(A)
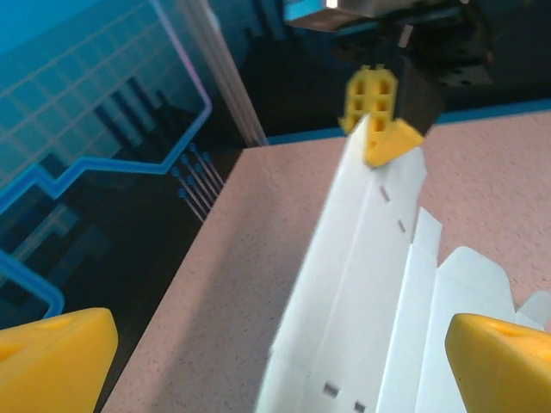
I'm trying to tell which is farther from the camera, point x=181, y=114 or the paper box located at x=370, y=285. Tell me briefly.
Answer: Point x=181, y=114, by depth.
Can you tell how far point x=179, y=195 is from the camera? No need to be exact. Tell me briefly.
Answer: 64 cm, roughly.
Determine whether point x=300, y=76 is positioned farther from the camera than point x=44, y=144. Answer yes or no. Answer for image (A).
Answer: yes
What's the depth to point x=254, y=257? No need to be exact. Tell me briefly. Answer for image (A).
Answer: About 58 cm from the camera.
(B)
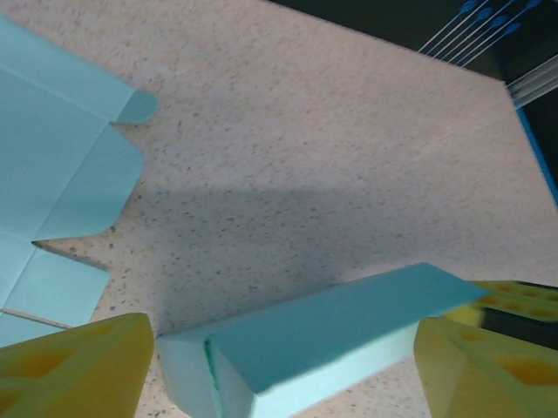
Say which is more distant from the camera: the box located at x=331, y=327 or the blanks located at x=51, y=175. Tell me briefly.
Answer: I'd go with the blanks.
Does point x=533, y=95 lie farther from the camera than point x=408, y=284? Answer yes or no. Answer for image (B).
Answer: yes
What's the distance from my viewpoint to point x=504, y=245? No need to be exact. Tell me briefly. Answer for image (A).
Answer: The depth is 43 cm.
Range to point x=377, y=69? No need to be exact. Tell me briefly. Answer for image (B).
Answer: The depth is 45 cm.
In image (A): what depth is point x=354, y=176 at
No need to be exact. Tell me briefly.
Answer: The camera is 22 cm from point x=354, y=176.
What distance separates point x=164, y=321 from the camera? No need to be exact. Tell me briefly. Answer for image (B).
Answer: The camera is 23 cm from point x=164, y=321.
